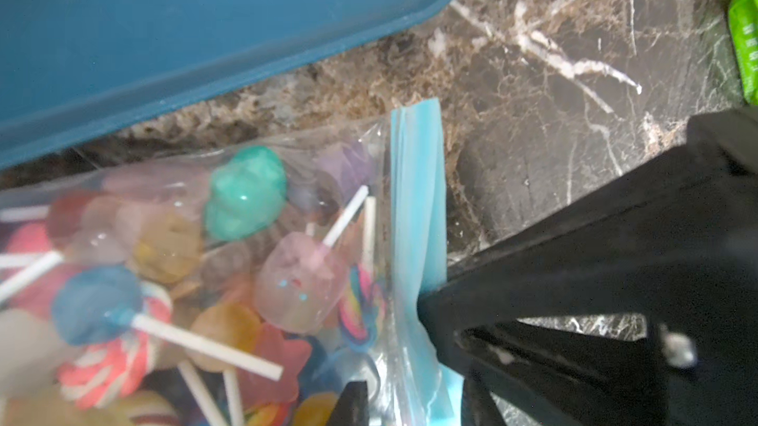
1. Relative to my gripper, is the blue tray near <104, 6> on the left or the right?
left
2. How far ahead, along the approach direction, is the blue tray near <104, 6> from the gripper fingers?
30 mm
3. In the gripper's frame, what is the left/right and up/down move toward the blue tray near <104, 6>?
72 mm to the left and 89 mm up
